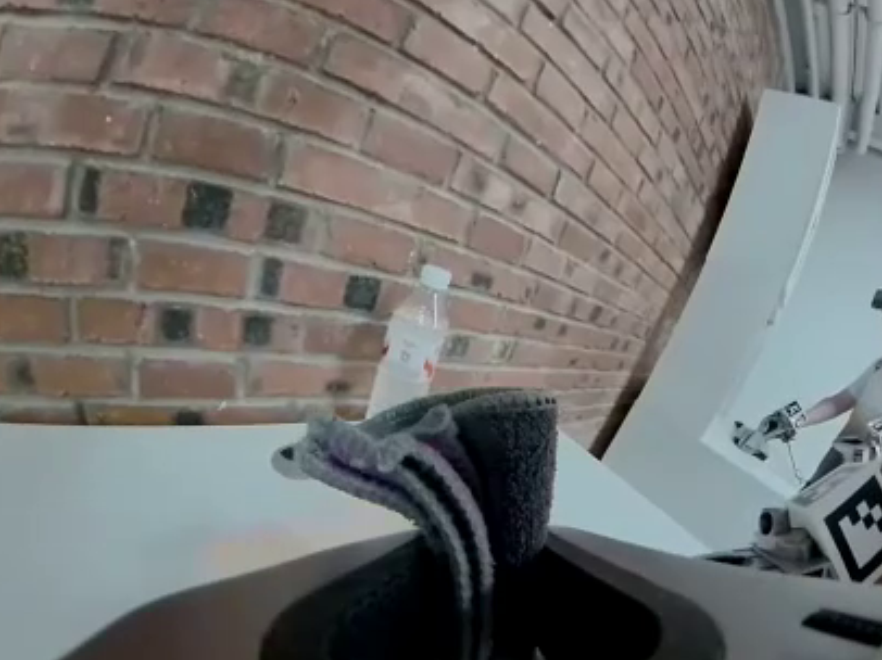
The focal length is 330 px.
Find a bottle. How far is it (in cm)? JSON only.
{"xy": [418, 324], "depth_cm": 34.3}
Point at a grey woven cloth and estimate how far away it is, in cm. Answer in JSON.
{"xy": [461, 463], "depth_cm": 7.7}
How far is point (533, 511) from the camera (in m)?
0.08
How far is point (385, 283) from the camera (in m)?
0.39
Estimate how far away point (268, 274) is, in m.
0.30
